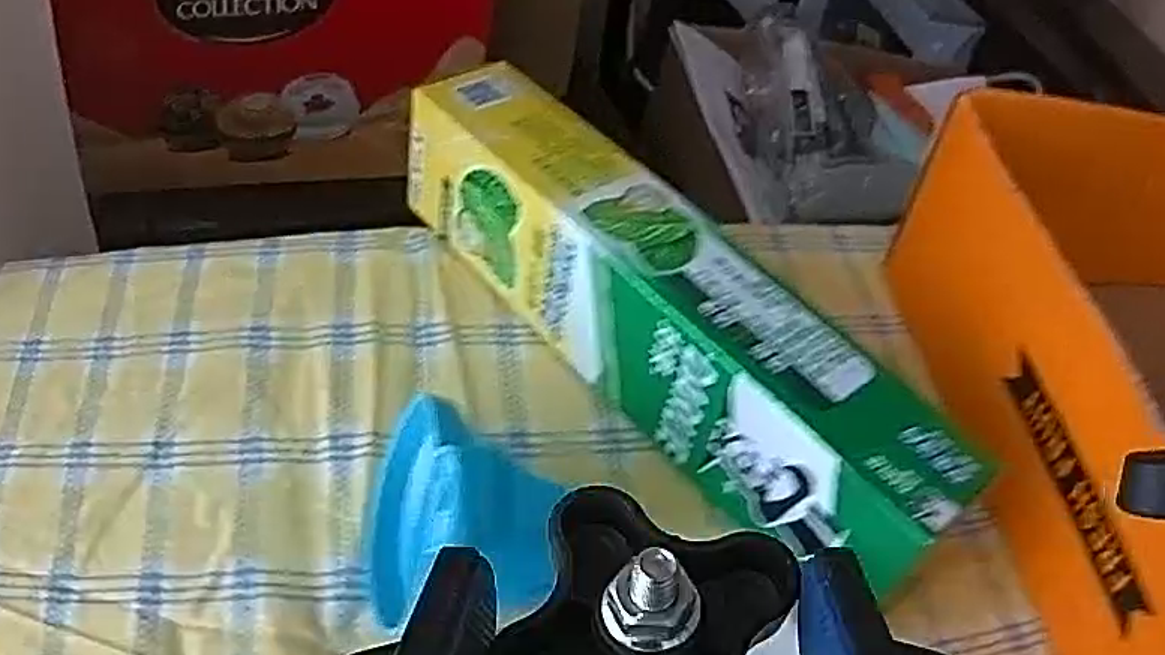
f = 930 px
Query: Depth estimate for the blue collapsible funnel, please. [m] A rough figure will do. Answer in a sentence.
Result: From where the picture was taken, the blue collapsible funnel is about 0.22 m away.
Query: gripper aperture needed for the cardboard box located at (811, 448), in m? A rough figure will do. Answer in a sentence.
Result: The cardboard box located at (811, 448) is approximately 0.06 m in width.
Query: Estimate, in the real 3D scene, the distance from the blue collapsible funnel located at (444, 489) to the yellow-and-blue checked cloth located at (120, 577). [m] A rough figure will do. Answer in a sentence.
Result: A straight line from the blue collapsible funnel located at (444, 489) to the yellow-and-blue checked cloth located at (120, 577) would be 0.11 m long.
